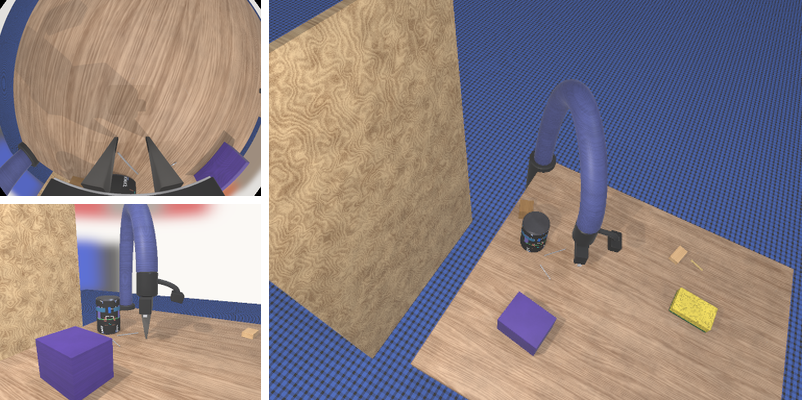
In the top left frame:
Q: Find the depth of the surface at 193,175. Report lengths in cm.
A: around 15.3cm
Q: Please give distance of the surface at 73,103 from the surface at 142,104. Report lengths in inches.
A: around 3.5in
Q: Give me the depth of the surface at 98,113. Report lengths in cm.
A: around 11.5cm
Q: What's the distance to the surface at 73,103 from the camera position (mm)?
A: around 113mm
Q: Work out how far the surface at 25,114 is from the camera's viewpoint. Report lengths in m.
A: around 0.121m
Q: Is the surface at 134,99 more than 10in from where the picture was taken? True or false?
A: false
